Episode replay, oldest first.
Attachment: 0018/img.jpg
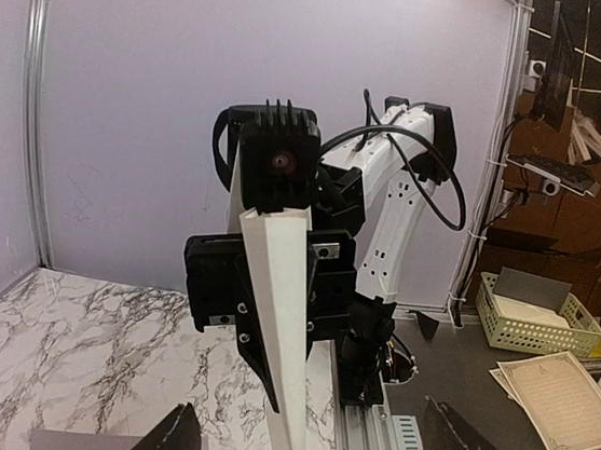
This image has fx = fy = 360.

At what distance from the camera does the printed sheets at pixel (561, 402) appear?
48.2 centimeters.
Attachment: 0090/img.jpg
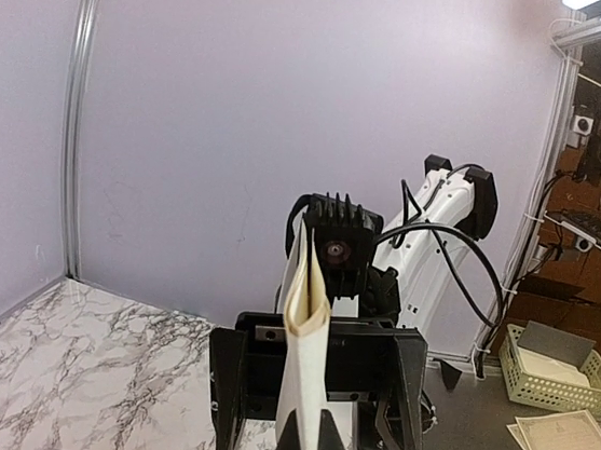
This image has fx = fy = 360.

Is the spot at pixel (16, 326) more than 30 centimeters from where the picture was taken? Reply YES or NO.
YES.
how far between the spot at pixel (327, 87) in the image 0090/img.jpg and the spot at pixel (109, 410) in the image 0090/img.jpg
66.2 centimeters.
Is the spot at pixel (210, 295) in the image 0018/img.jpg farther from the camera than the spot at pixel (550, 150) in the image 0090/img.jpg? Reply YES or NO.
NO.
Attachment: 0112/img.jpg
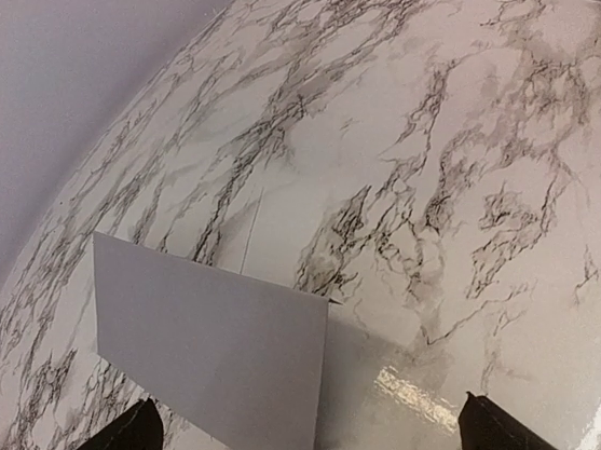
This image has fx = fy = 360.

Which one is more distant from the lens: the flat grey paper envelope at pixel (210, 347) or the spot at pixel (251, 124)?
The spot at pixel (251, 124).
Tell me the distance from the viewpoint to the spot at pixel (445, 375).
15.9 centimeters.
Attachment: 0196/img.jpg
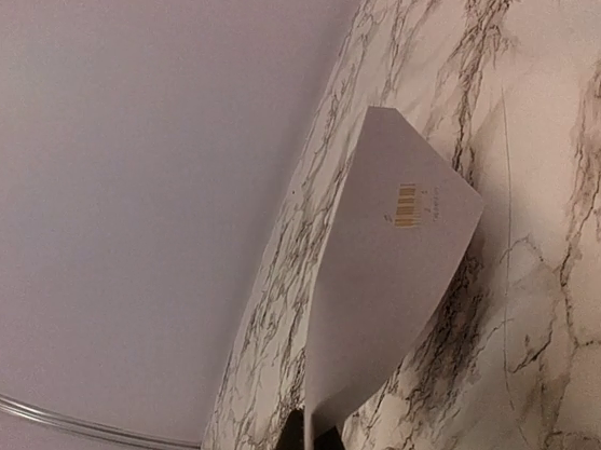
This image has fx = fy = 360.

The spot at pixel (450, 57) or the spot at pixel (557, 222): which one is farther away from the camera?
The spot at pixel (450, 57).
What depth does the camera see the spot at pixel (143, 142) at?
57.3 centimeters.
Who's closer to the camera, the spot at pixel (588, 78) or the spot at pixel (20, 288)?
The spot at pixel (588, 78).
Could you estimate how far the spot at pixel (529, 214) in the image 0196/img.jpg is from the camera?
16.7 centimeters.
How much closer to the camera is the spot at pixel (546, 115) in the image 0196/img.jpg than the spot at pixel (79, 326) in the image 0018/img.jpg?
40.6 centimeters.
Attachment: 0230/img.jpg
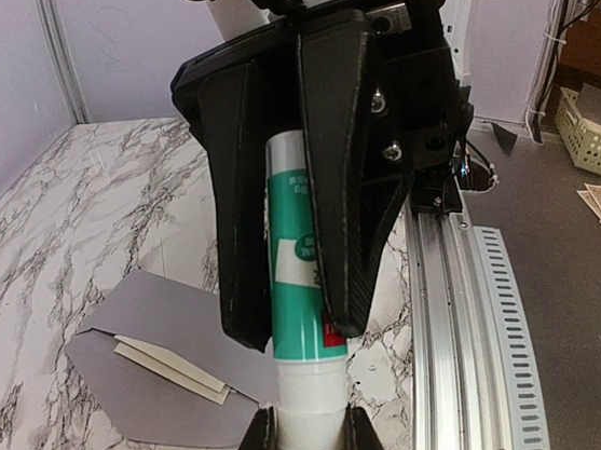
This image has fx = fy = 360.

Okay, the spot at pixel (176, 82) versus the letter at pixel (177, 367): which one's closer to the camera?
The spot at pixel (176, 82).
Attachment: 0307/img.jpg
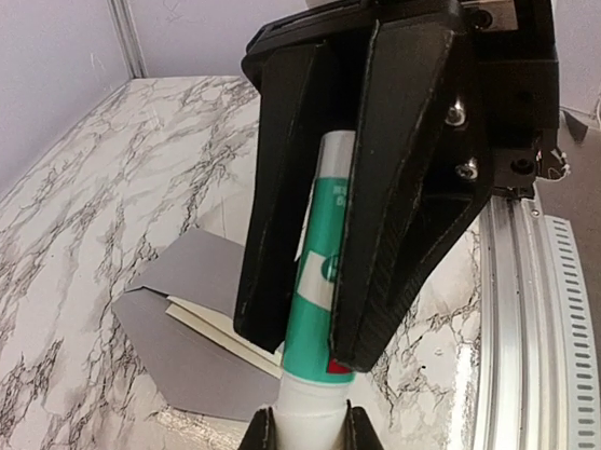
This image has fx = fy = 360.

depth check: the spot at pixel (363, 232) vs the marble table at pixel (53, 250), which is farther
The marble table at pixel (53, 250).
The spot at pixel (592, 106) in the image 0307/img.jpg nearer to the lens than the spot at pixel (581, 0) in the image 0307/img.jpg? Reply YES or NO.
NO.
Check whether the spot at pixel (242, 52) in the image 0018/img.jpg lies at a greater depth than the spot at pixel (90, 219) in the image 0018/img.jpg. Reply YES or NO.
NO.
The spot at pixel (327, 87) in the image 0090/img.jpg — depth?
64.4 centimeters.
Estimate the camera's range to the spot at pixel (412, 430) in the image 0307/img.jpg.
23.3 centimeters.
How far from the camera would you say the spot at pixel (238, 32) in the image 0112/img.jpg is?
48.6 centimeters.
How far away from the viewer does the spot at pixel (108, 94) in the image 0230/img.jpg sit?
73.4 centimeters.
